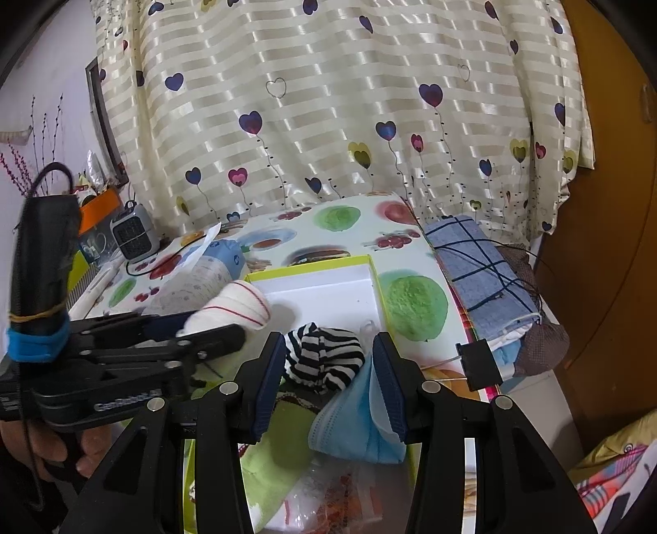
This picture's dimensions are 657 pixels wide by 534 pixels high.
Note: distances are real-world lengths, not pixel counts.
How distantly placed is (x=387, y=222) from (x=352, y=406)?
0.312 meters

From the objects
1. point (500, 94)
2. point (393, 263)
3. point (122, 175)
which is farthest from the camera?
point (122, 175)

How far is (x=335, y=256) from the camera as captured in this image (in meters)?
0.352

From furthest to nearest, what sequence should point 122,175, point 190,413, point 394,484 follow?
point 122,175, point 394,484, point 190,413

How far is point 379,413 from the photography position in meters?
0.128

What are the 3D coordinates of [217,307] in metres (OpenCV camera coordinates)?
(-0.077, 0.023, 0.166)

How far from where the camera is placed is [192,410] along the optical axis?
67 mm

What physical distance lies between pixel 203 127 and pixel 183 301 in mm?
516

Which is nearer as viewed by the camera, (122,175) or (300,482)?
(300,482)

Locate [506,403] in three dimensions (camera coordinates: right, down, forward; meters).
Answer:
(0.060, 0.043, 0.061)

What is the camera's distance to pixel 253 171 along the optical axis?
23.44 inches

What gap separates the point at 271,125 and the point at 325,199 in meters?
0.239

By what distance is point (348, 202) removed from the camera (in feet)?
1.588

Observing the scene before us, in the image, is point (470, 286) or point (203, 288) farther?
point (470, 286)

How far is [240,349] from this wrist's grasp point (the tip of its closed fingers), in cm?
6.6

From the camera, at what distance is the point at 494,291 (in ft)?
1.526

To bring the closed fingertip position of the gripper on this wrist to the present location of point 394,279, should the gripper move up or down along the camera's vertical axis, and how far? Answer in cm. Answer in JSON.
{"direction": "up", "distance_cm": 3.1}

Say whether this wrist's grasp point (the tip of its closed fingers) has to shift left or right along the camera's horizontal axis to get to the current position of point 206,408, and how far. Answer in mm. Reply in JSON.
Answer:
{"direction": "left", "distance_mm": 39}

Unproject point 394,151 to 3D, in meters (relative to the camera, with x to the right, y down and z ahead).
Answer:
(0.159, -0.291, 0.526)

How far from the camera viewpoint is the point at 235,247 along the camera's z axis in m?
0.317

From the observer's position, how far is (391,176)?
1.896ft

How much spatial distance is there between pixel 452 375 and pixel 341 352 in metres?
0.100

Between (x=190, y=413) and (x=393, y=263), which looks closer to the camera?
(x=190, y=413)

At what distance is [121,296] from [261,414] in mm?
521

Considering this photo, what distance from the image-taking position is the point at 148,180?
21.00 inches

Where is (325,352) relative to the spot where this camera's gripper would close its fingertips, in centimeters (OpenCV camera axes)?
(-0.2, 1.7, 4.3)

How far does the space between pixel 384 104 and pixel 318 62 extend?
184mm
